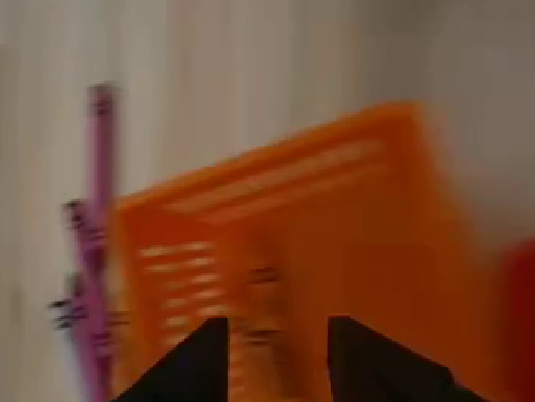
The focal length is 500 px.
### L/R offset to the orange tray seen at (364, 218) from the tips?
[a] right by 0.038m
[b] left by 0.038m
a

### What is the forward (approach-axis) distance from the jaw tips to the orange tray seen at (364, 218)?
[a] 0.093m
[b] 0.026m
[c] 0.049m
a

